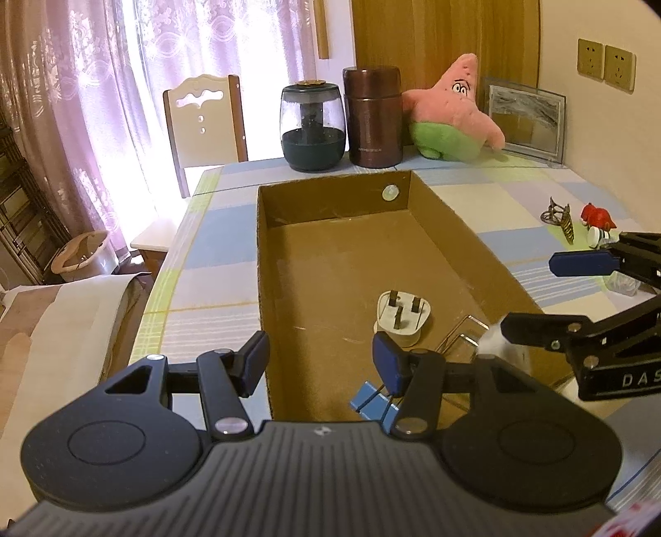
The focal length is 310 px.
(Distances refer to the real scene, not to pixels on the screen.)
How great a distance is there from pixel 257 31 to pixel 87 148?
1.06 meters

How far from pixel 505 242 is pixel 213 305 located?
37.5 centimetres

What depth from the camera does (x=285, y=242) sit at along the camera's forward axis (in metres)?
0.39

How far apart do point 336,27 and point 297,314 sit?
726 millimetres

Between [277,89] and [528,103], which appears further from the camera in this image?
[277,89]

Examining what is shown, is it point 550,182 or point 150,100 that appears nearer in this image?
point 550,182

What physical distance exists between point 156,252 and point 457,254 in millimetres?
1080

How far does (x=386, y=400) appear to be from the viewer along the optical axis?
0.682 ft

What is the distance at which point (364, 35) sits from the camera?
49.2 cm

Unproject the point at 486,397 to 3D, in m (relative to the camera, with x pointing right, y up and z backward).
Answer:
(0.042, -0.034, -0.065)

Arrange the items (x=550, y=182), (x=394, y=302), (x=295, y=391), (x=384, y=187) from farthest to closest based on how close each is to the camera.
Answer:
1. (x=550, y=182)
2. (x=384, y=187)
3. (x=394, y=302)
4. (x=295, y=391)

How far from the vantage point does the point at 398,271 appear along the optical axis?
336mm

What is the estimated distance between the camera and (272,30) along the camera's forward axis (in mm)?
1085

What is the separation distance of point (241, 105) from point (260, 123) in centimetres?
31.5

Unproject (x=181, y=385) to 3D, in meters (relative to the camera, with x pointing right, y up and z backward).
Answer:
(-0.043, -0.038, -0.082)

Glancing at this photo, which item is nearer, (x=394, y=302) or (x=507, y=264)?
(x=394, y=302)

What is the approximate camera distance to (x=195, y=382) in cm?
8.4

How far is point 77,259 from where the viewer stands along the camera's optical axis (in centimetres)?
135.7

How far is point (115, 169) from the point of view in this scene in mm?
1324

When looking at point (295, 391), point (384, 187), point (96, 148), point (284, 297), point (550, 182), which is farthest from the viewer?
point (96, 148)

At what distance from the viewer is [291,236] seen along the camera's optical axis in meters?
0.40

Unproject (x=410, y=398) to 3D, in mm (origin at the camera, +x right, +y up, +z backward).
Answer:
(23, -35, -71)

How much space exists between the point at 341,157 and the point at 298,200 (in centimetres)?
22.5
